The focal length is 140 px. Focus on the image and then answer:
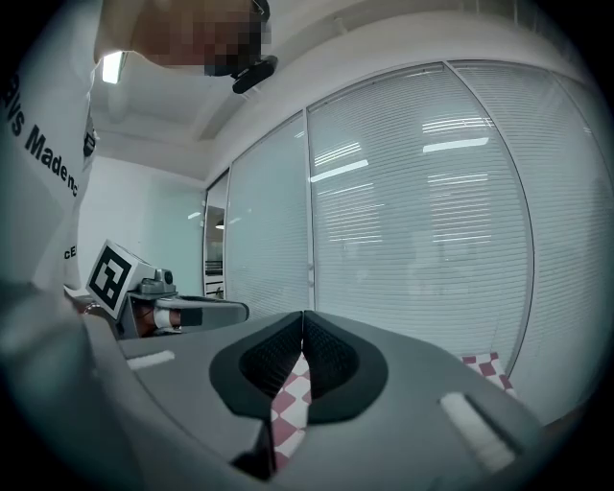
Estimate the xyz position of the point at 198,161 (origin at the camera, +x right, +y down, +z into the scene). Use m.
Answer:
(-1.904, -1.450, 2.052)

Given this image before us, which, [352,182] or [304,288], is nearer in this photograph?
[352,182]

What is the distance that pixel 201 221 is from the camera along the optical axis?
2045 millimetres

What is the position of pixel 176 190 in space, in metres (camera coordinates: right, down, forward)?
(-1.981, -0.807, 1.732)

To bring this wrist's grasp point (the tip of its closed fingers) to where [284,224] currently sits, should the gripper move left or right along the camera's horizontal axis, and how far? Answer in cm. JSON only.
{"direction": "left", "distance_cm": 12.7}

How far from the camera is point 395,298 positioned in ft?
1.806

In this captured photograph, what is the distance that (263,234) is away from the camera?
105.9 cm

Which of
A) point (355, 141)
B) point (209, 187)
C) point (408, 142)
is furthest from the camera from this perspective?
point (209, 187)

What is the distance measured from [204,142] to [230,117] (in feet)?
2.417

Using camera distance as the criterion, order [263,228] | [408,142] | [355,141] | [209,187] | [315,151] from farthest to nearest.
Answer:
[209,187], [263,228], [315,151], [355,141], [408,142]

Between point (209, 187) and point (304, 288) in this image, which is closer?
point (304, 288)

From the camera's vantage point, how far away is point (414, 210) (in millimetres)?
527

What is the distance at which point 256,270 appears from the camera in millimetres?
1088

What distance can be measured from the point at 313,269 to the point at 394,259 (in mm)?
410

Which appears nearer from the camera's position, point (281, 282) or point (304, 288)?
point (304, 288)

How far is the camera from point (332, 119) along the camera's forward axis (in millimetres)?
783

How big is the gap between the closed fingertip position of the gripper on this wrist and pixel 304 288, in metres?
0.735

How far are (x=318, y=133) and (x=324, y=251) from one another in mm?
780

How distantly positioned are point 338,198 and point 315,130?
21.82 inches

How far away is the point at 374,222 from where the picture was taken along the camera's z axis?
63.2 cm

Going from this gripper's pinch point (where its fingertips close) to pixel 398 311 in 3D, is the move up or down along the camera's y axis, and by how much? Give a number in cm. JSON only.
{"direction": "down", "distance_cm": 24.5}

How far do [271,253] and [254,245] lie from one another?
0.215m

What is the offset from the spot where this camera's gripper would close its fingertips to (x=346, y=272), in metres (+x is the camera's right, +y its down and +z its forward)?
(0.214, 0.096, 0.590)

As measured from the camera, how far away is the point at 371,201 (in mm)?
644

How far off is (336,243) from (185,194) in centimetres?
243.8

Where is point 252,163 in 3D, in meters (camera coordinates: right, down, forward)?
(-0.497, -0.757, 1.246)

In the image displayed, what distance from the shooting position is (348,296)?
0.680 meters
